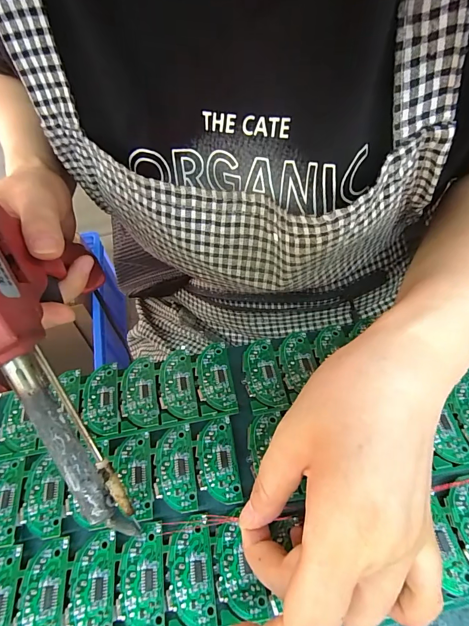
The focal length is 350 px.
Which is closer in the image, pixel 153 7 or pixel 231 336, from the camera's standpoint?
pixel 153 7

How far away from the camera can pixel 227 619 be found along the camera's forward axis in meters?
0.155

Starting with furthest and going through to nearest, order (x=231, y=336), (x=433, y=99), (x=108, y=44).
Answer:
(x=231, y=336) > (x=108, y=44) > (x=433, y=99)

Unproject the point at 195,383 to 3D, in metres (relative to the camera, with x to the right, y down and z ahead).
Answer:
(-0.025, 0.046, 0.223)

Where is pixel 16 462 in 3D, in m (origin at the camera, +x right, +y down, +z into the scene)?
(-0.126, 0.087, 0.199)

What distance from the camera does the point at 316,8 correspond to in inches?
5.97

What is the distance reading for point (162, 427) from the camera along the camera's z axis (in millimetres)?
207

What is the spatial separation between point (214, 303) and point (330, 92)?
216 mm

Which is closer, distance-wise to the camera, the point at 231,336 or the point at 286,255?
the point at 286,255

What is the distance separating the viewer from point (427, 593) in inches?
5.44

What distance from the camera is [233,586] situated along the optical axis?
16.3 centimetres

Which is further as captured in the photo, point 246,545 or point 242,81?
point 242,81

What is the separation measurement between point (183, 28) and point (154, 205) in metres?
0.083

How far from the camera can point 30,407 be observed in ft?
0.492

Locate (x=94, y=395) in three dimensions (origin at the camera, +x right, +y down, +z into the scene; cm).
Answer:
(-8.9, 5.3, 21.9)

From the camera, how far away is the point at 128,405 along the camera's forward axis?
21.5 cm

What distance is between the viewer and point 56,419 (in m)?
0.153

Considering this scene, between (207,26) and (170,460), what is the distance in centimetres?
22.2

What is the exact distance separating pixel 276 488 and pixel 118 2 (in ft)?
0.768

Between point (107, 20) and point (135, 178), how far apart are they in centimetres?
6.9

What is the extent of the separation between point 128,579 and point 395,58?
0.860 feet

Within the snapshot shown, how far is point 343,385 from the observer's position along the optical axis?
0.470 feet

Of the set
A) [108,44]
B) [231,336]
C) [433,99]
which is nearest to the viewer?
[433,99]
